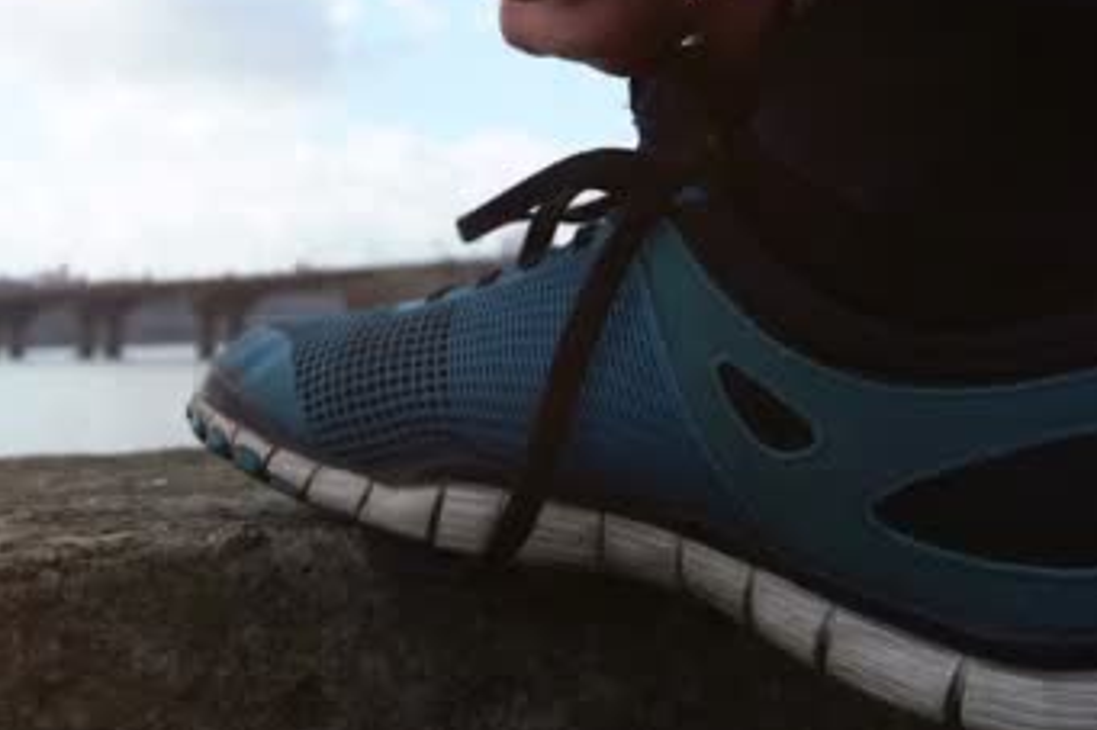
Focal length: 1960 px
Give me the depth of the white rubber sole at <847, 641>. I need it in inches.

18.9in

i need the depth for the surface at <641, 451>
I need it in inches.

19.7in

From where this photo was taken, how far away is the blue sneaker at <818, 471>? I need it in inches.

18.9in

Depth of the black shoelace at <625, 220> from the viewer? I need it in inches.

20.4in

So how far away from us is the surface at <725, 107> in this picture? I need it in inches.

19.6in

Where along the depth axis is the surface at <944, 146>, counting from the camera? I need it in inches.

18.2in

From the camera, how far is the surface at <712, 181>? I need it in inches.

19.7in

